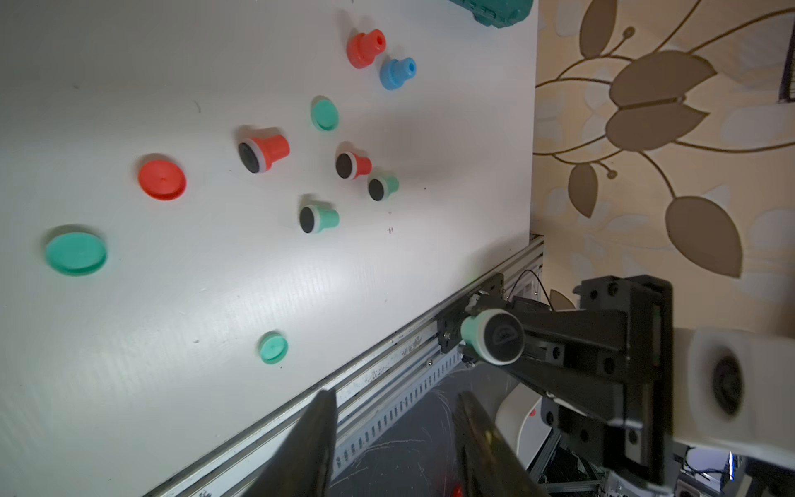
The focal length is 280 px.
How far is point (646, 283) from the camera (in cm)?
17.6
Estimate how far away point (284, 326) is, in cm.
27.7
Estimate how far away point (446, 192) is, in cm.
41.1
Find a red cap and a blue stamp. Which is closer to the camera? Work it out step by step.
Red cap: at (162, 179), depth ≈ 19.8 cm
Blue stamp: at (398, 73), depth ≈ 29.1 cm
Depths: 19.8 < 29.1
Closer: red cap
